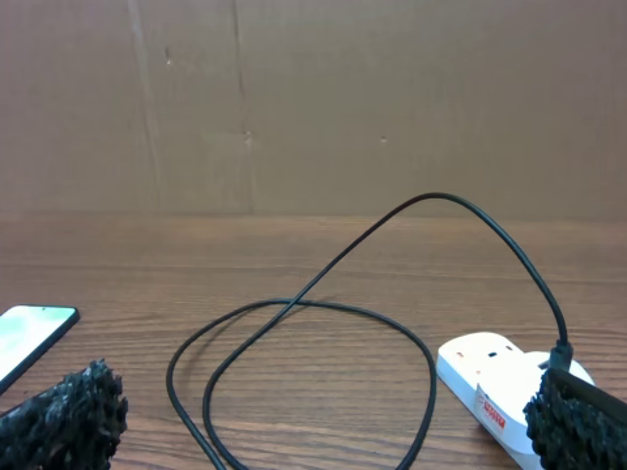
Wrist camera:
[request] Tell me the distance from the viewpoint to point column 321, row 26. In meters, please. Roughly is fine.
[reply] Around 0.53 m.
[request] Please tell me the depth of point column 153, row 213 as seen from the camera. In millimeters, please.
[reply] Depth: 671 mm.
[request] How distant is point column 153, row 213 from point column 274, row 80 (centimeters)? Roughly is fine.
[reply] About 28 cm apart.
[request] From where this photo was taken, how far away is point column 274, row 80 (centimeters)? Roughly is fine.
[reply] I'd estimate 57 cm.
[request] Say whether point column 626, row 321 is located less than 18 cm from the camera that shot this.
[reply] No
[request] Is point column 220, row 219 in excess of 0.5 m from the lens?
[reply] Yes
